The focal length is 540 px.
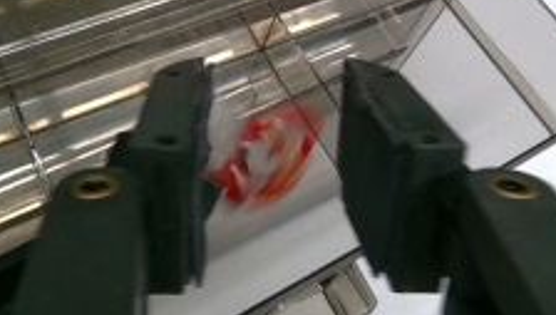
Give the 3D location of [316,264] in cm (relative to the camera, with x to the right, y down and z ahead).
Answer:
(1.4, 4.0, 21.3)

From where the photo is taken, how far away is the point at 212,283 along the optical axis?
7.87 inches

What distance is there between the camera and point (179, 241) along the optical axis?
8.1 cm

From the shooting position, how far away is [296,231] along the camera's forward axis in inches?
8.51

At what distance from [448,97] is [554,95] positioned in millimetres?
97

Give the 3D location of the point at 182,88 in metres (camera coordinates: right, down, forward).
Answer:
(-0.017, -0.012, 0.095)

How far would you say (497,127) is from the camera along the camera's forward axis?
0.859ft

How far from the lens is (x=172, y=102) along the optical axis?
0.295 ft

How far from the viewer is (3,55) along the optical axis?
0.109 m

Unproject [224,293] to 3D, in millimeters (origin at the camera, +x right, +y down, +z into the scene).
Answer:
(-20, 49, 200)

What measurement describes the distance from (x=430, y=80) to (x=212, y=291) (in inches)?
5.73

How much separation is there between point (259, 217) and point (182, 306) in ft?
0.146

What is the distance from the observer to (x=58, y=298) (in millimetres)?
54

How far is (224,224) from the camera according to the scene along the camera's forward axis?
21.0 centimetres

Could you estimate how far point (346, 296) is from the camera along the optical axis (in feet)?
0.397
